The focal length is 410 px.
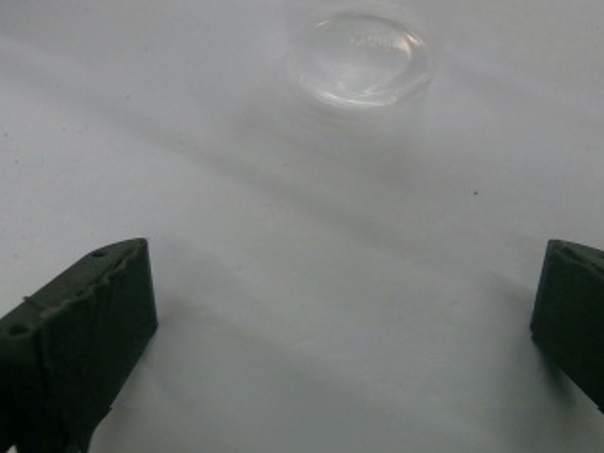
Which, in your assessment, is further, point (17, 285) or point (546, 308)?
point (17, 285)

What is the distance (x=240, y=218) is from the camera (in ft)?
0.37

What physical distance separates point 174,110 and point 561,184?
12.0cm

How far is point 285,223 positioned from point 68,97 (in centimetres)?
8.6

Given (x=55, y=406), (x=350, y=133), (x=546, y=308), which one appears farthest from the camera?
(x=350, y=133)

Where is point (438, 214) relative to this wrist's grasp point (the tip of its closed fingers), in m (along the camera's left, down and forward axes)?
(-0.029, -0.012, 0.002)

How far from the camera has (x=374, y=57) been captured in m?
0.14

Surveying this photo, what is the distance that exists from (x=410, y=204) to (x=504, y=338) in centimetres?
4.2

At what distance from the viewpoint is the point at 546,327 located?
85mm

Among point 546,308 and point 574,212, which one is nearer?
point 546,308

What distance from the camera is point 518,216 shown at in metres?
0.11

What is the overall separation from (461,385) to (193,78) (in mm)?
121

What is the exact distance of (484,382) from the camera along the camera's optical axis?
0.09m

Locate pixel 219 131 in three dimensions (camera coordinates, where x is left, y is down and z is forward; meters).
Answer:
(0.025, -0.030, 0.127)

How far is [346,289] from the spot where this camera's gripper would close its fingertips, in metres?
0.01

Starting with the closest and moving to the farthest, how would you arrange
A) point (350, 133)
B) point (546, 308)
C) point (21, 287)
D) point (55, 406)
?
1. point (55, 406)
2. point (546, 308)
3. point (21, 287)
4. point (350, 133)

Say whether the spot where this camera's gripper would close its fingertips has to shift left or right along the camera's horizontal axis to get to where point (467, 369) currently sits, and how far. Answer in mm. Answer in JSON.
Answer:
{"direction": "right", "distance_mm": 30}

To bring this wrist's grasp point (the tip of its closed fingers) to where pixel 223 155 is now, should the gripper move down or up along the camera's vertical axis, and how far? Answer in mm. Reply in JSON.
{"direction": "up", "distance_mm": 30}

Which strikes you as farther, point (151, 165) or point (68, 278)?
point (151, 165)

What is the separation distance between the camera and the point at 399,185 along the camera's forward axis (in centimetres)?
11.8

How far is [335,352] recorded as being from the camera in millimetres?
97

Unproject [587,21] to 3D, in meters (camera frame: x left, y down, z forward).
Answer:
(-0.107, -0.077, 0.152)

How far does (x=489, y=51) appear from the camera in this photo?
0.14 metres

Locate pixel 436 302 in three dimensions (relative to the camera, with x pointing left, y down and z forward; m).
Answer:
(-0.034, 0.019, 0.103)

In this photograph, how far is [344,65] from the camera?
14.0cm

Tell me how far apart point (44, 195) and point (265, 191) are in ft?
0.21

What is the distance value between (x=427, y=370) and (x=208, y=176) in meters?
0.08
